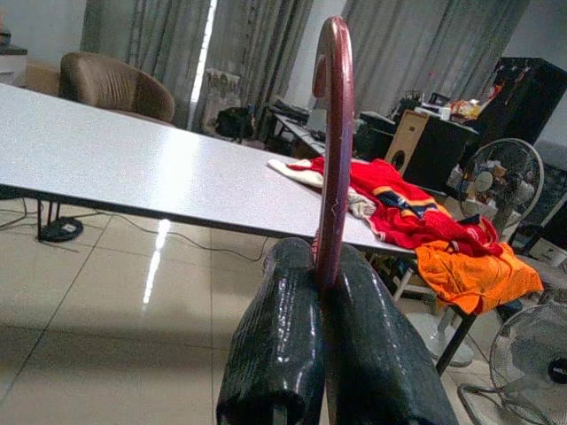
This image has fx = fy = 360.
(1) From the camera, how far is the point at column 20, row 167, in cm?
Solution: 62.4 centimetres
(2) The point at column 192, row 136 vs the point at column 493, row 236: is the first one nearer the camera? Reply YES or NO.
Solution: NO
(3) Could you work out the distance between the point at column 493, row 236 and the point at column 104, row 167, in cm?
Solution: 100.2 centimetres
(4) Measure the point at column 247, row 218 to the point at column 192, row 136, straight line. In cm, please.
Solution: 58.9 centimetres
(5) am i right that the point at column 104, row 167 is further from camera than the point at column 321, row 273
Reply YES or NO.
Solution: YES
(6) What's farther from the viewpoint: the point at column 247, row 218 or the point at column 352, row 211?
Solution: The point at column 352, row 211
(7) What's the distance between the point at column 352, row 211 and the point at column 321, row 273, in cm?
Solution: 95.6 centimetres
